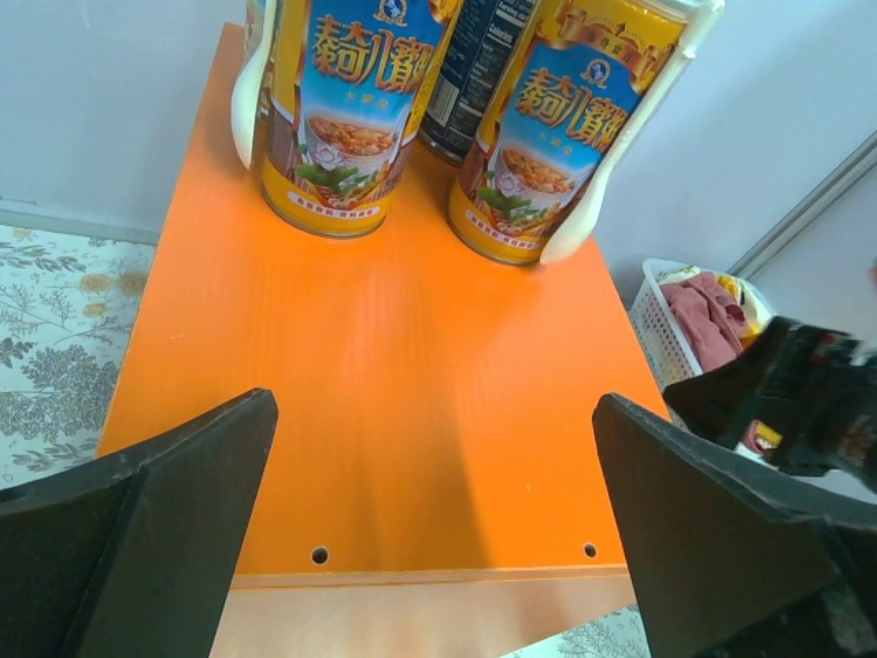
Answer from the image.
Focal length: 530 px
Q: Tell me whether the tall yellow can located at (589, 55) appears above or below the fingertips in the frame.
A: above
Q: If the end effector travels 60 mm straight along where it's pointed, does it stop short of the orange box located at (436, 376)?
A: no
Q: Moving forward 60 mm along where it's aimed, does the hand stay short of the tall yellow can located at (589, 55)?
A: yes
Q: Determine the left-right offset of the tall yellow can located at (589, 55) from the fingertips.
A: 61 mm to the right
